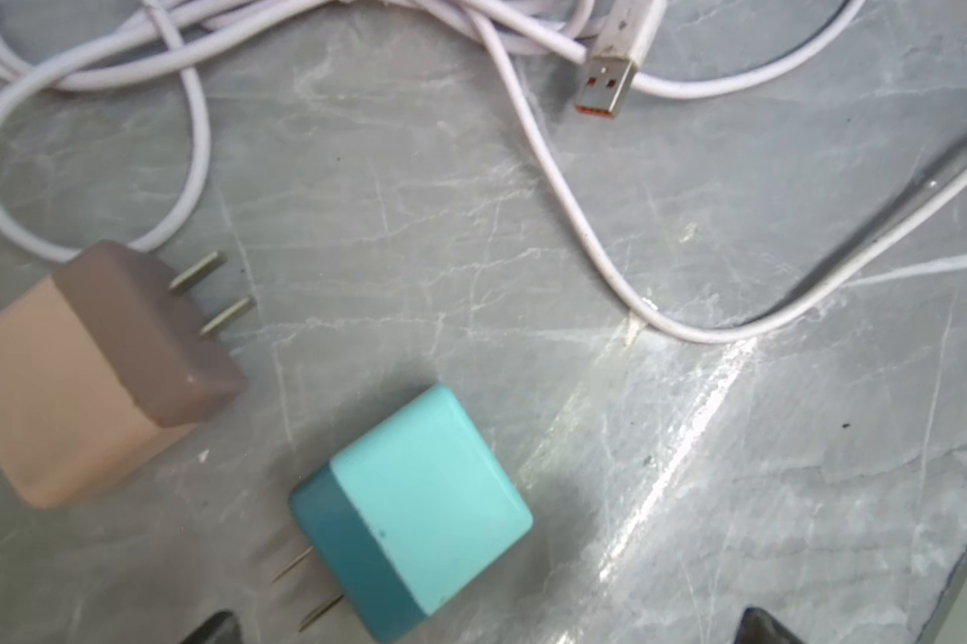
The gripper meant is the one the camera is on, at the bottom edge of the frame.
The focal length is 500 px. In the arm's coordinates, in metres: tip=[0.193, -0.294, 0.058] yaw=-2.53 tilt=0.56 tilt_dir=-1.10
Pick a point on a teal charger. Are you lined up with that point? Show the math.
Teal charger: at (420, 503)
Where the gripper would land: (484, 590)
Offset right in the picture ~ -0.015 m
Offset up in the picture ~ 0.019 m
Picture right, in the arm's axes = (cos(yaw), sin(yaw)) = (cos(-2.53), sin(-2.53)) = (-0.819, -0.574)
Picture up, in the arm's axes = (-sin(yaw), cos(yaw)) = (0.574, -0.819)
Move = offset right * picture right + offset up * picture up = -0.015 * (-0.819, -0.574) + 0.019 * (0.574, -0.819) = (0.023, -0.007) m
Target = tip + move = (0.193, -0.294) + (0.023, -0.007) = (0.216, -0.301) m
Length of the move = sqrt(0.023**2 + (-0.007)**2) = 0.024 m
Lined up (within 0.02 m)? 0.024 >= 0.02, so no
